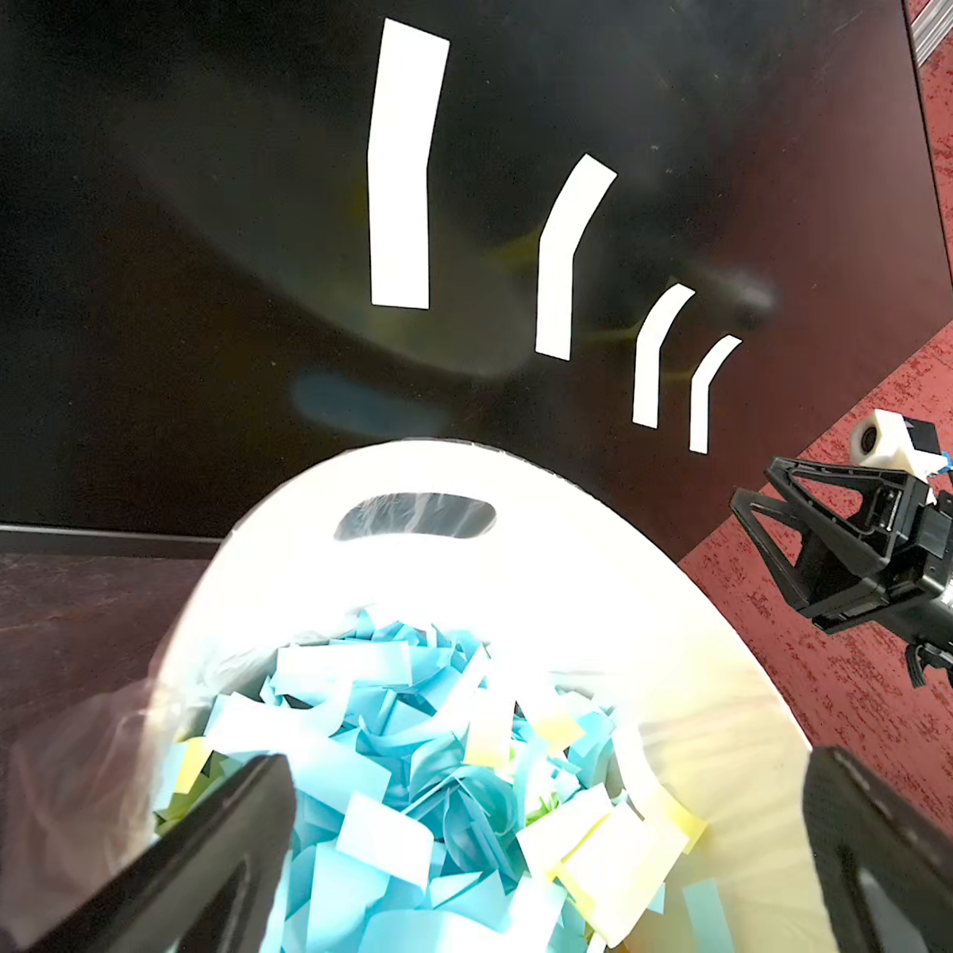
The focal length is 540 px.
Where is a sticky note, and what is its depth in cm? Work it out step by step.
Location: (382, 839)
Edge pixels: (344, 819), (431, 859)
Size in the image = √((431 − 344)² + (859 − 819)²) = 96 px
Actual size ≈ 3.4 cm
Distance = focal length × actual size ÷ size in the image = 540 × 3.4 ÷ 96 = 19.1 cm
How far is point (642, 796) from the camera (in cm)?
28.2
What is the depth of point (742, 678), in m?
0.27
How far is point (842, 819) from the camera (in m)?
0.08
